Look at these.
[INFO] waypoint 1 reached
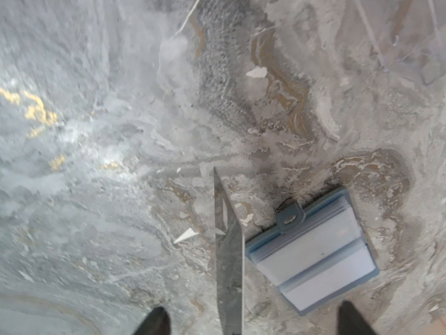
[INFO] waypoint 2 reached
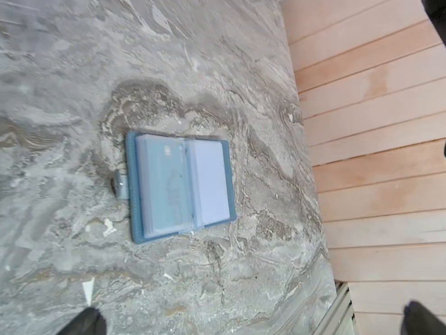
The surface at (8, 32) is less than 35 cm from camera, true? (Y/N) Y
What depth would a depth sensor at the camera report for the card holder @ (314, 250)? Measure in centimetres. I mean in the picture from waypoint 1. 27.5 cm
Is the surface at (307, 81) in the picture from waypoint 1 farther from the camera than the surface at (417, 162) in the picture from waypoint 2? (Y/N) N
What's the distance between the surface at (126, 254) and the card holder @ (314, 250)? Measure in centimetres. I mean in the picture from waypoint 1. 16.0 cm
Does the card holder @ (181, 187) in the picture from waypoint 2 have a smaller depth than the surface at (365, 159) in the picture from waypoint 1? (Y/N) N
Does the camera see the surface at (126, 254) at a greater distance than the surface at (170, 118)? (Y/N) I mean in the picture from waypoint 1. Y
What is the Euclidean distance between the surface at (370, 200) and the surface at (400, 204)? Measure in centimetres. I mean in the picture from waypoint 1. 4.4 cm
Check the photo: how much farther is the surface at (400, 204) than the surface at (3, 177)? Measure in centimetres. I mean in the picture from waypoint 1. 11.3 cm
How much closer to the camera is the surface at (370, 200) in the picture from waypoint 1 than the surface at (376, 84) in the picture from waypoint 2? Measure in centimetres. 39.4 cm
